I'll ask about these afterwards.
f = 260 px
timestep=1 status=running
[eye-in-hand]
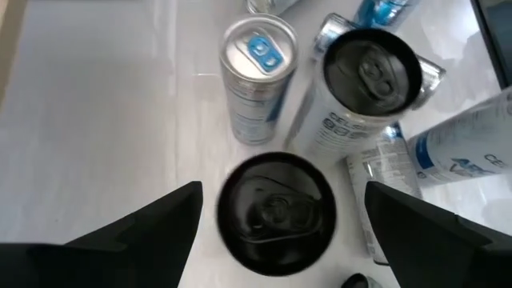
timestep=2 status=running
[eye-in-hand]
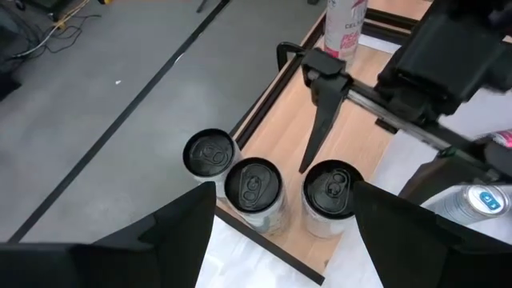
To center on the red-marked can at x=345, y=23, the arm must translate right.
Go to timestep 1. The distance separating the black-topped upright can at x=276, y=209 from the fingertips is 12 mm.
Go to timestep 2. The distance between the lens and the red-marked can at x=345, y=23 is 383 mm.
